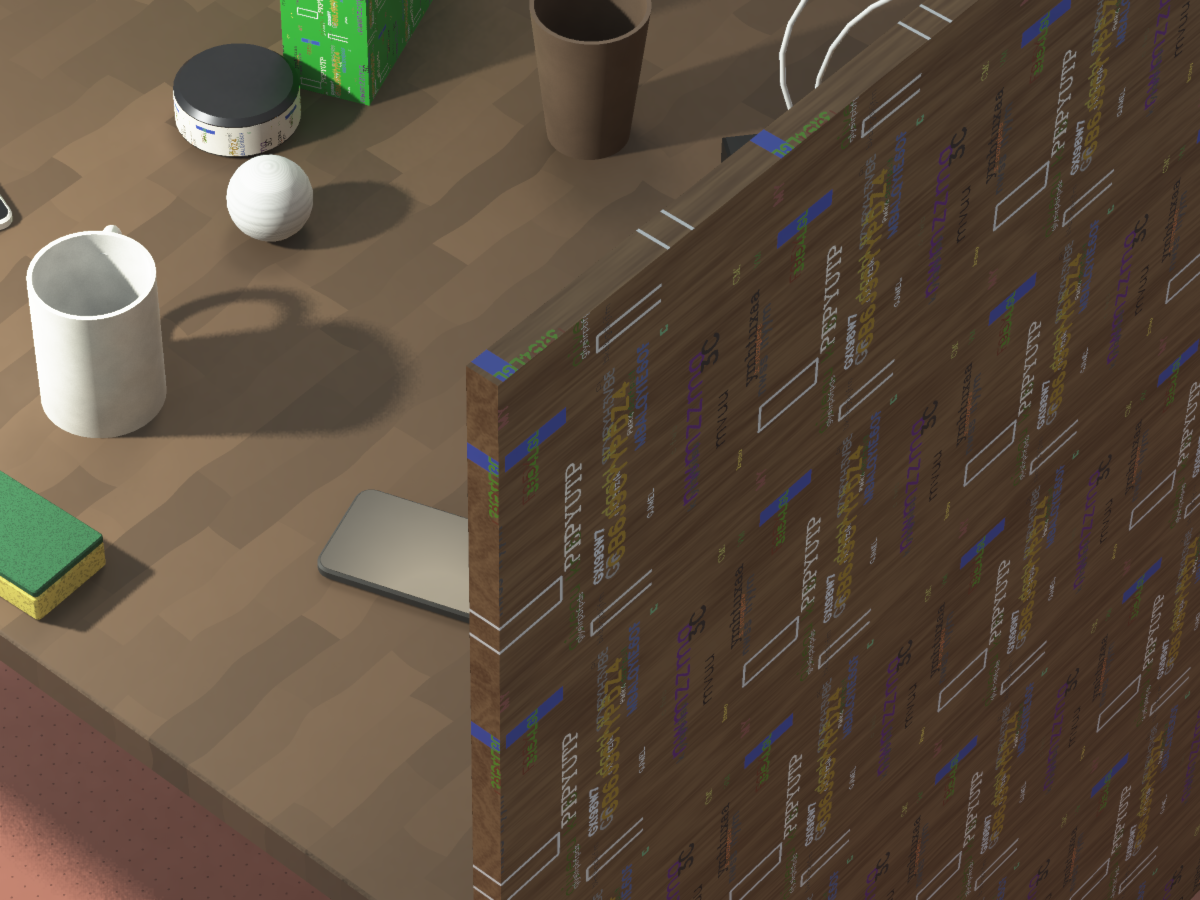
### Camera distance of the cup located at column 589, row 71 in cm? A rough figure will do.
It's roughly 265 cm from the lens.

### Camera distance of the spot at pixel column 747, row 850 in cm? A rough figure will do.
It's roughly 240 cm from the lens.

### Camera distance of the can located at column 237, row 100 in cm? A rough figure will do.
It's roughly 270 cm from the lens.

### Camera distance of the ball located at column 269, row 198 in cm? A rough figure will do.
It's roughly 262 cm from the lens.

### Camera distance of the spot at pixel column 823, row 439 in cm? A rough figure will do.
It's roughly 219 cm from the lens.

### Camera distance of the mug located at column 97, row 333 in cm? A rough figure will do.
It's roughly 247 cm from the lens.

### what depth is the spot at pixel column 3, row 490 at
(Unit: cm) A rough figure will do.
The camera is 246 cm from the spot at pixel column 3, row 490.

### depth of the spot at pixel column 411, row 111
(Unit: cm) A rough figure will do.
Estimated at 275 cm.

